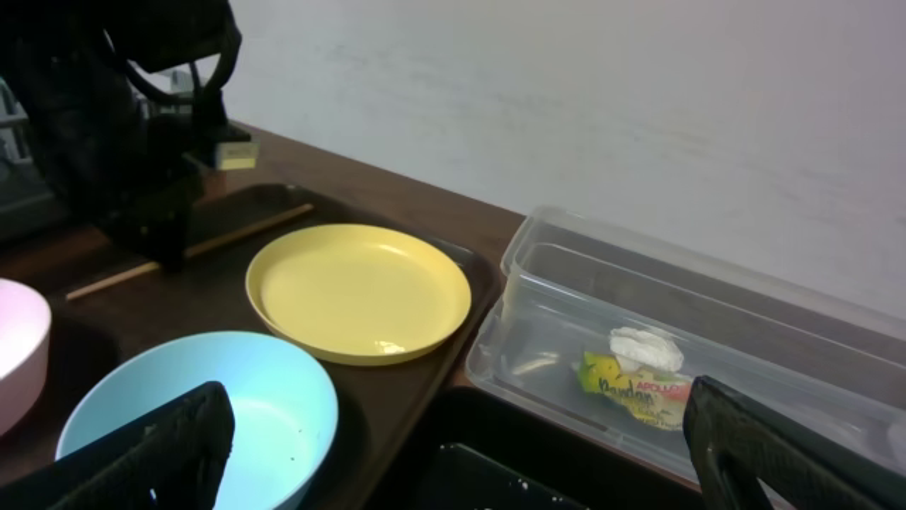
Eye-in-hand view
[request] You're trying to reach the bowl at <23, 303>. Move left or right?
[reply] Left.
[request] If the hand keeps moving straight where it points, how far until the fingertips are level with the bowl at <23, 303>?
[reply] About 15 centimeters.
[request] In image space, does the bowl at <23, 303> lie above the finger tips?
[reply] Yes.
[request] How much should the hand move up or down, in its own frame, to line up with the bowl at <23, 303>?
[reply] Down 6 centimeters.
